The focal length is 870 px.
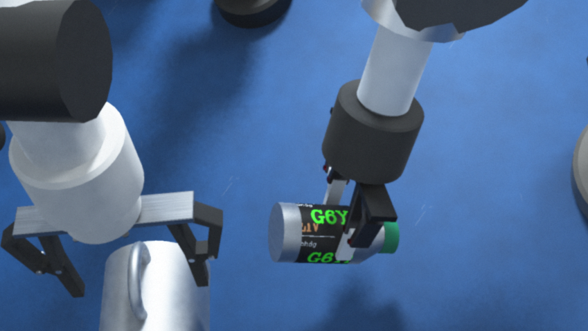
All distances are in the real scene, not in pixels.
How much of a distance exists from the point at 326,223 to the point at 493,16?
22.6cm

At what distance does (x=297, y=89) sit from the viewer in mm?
908

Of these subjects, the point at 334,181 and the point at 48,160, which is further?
the point at 334,181

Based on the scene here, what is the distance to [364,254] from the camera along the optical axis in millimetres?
722

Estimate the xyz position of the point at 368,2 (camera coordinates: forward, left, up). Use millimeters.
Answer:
(585, -51, 110)

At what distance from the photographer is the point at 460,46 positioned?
89.0cm

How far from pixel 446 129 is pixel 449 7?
31.1cm

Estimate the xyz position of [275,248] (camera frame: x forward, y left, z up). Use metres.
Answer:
(0.718, 0.015, -0.069)

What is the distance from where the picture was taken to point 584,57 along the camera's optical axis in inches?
33.75

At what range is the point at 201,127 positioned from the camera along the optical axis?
912mm

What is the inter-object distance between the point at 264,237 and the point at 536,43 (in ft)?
1.10

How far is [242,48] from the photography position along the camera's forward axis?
943 millimetres

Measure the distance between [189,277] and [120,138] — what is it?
0.701 ft

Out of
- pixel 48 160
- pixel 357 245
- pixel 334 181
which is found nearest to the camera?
pixel 48 160

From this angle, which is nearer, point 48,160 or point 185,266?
point 48,160

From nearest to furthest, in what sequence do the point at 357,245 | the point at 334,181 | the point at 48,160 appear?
the point at 48,160 < the point at 357,245 < the point at 334,181

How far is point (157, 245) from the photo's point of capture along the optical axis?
0.72 meters

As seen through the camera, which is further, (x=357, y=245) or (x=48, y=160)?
(x=357, y=245)

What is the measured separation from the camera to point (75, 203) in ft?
1.73

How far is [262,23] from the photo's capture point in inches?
36.99

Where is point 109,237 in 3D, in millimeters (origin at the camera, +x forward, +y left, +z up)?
(578, 123, -48)

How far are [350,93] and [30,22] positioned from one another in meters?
0.28

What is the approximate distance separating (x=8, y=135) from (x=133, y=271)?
1.219 feet
